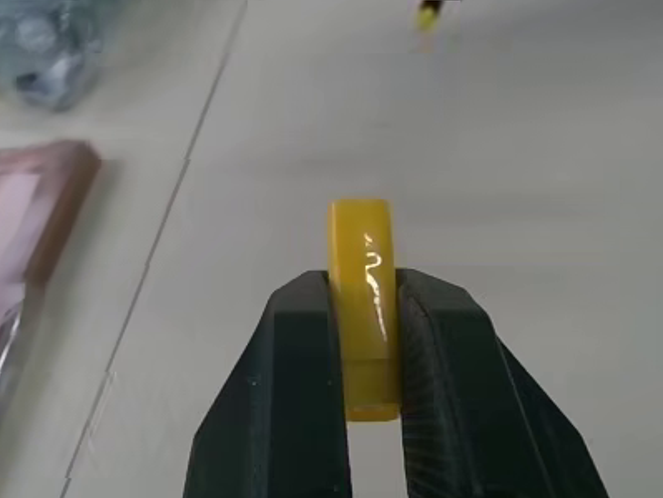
depth to the spot at (x=123, y=366) (cm) = 26.1
the spot at (x=117, y=226) depth beyond the spot at (x=49, y=424) (cm) = 5.5
which farther the spot at (x=88, y=180) vs the spot at (x=50, y=414) = spot at (x=88, y=180)
the spot at (x=502, y=397) depth estimate (cm) = 6.9
sensor-to-spot at (x=412, y=462) distance (cm) = 8.1
